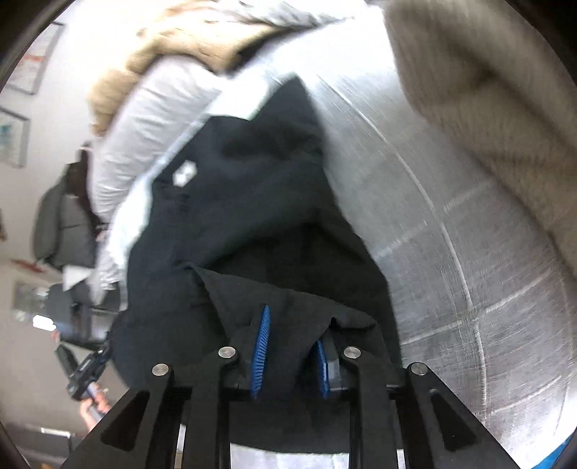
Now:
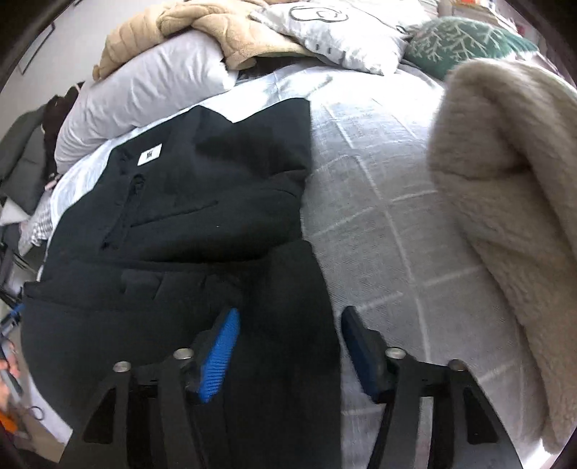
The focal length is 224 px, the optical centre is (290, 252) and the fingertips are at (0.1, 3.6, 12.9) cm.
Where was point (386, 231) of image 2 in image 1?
[400, 169]
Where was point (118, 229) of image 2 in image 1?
[180, 246]
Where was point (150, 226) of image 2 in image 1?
[207, 233]
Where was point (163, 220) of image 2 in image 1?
[216, 224]
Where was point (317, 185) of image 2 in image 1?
[333, 148]
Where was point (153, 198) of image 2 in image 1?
[201, 209]
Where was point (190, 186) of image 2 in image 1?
[229, 188]
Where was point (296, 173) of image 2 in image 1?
[309, 143]
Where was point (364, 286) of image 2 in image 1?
[394, 224]
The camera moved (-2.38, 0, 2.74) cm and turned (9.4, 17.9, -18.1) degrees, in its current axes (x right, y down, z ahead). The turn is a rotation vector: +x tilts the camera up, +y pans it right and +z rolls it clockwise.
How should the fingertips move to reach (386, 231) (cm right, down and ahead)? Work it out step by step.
Same point in image 1: (400, 169)
Lens distortion: too large to triangulate
Depth by eye ≈ 15.5 cm
Right of the camera ≈ 7.1 cm
Down from the camera ≈ -1.6 cm
Offset = (right, down, depth) - fingertips = (7.1, -1.6, 15.5) - (0.1, 3.6, 12.9) = (7.0, -5.2, 2.6) cm
Between the fingers? no
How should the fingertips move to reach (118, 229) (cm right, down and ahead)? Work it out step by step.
Same point in image 1: (180, 246)
Lens distortion: too large to triangulate
Depth by eye ≈ 21.7 cm
Right of the camera ≈ -21.6 cm
Down from the camera ≈ -2.9 cm
Offset = (right, down, depth) - fingertips = (-21.6, -2.9, 21.7) - (0.1, 3.6, 12.9) = (-21.7, -6.5, 8.8) cm
Between the fingers? no
